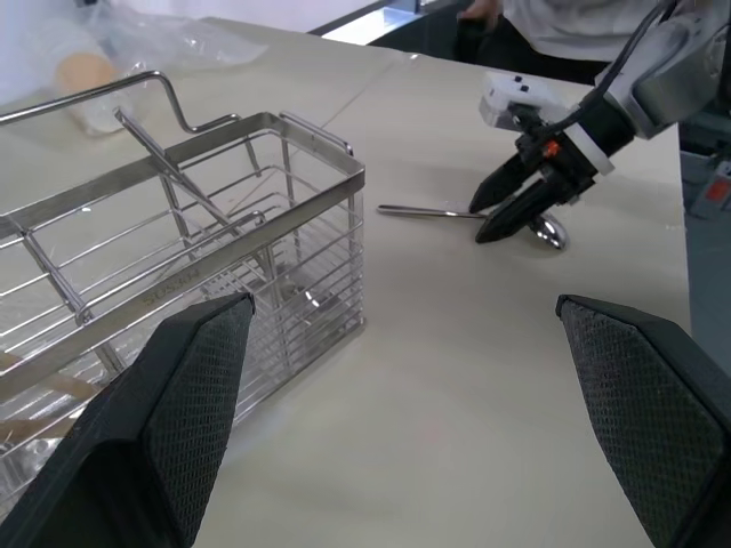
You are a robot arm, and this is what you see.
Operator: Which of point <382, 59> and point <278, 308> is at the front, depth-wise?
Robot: point <278, 308>
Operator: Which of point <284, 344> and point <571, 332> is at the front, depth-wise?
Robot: point <571, 332>
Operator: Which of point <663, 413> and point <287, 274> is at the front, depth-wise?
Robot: point <663, 413>
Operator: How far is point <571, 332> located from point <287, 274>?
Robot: 157 millimetres
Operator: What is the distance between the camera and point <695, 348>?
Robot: 70 millimetres
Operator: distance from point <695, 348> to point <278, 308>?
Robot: 199 millimetres
